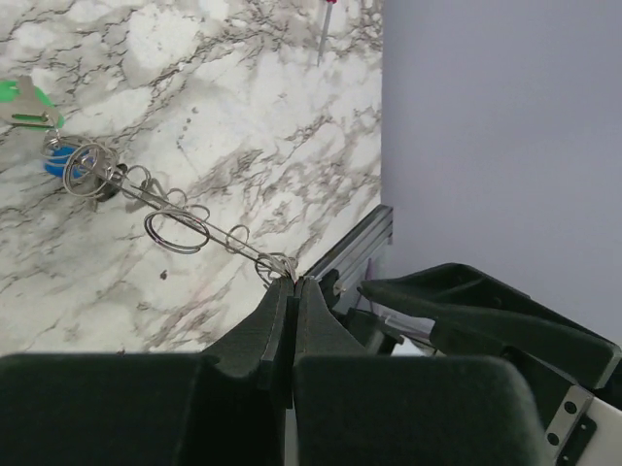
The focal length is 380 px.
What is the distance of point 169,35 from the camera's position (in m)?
0.303

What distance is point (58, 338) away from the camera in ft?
0.962

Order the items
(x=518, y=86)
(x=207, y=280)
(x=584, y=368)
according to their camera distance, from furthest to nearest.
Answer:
(x=518, y=86), (x=207, y=280), (x=584, y=368)

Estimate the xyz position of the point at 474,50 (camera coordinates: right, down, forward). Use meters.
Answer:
(0.232, -0.271, 0.546)

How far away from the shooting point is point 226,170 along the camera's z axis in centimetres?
39.2

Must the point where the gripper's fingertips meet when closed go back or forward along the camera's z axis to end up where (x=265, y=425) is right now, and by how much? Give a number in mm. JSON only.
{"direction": "back", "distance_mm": 90}

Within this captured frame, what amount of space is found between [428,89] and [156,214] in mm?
479

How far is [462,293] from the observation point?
8.83 inches

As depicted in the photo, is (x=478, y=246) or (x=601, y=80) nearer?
(x=601, y=80)

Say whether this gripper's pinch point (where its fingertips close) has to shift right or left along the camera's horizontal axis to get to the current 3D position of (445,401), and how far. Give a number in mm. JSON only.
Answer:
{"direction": "right", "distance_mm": 18}

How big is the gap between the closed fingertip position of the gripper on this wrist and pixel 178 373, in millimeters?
116

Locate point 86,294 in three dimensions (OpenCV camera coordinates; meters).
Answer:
(-0.183, 0.046, 0.302)

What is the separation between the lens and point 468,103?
0.586 meters

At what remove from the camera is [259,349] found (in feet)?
0.257

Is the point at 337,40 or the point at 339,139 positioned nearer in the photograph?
the point at 337,40

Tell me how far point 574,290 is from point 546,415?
539mm

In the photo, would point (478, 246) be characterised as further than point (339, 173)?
Yes

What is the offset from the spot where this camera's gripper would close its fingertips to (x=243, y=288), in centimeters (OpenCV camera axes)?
(-7.9, 4.3, 31.5)

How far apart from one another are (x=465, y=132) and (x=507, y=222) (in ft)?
0.564

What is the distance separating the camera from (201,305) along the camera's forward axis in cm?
41.3

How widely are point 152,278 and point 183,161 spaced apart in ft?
0.364

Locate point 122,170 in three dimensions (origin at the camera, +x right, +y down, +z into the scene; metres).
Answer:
(-0.152, -0.053, 0.300)

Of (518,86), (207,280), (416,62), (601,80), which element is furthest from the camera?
(416,62)

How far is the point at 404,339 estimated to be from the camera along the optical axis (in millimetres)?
513

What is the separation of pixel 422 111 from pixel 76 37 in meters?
0.515

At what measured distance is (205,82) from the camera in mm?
342

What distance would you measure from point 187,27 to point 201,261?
216mm
